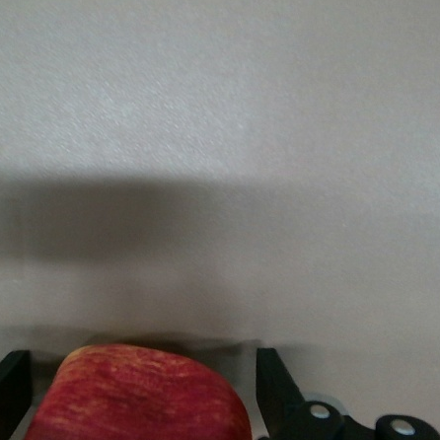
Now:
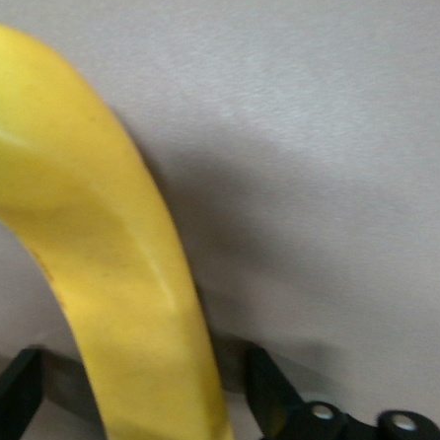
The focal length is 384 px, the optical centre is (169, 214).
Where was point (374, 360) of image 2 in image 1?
out of view
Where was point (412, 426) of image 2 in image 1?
on the gripper
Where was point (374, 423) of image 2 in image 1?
on the gripper
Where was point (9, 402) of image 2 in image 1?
on the gripper
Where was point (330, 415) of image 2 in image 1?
on the gripper
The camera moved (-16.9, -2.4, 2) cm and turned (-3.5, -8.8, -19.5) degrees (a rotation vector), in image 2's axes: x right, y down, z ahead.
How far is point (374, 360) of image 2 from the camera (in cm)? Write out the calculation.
In image 1: out of view, so can't triangulate
Depth ≈ 13.5 cm
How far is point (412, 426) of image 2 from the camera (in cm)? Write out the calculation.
In image 1: it moves with the camera, so can't triangulate
Depth ≈ 9.6 cm
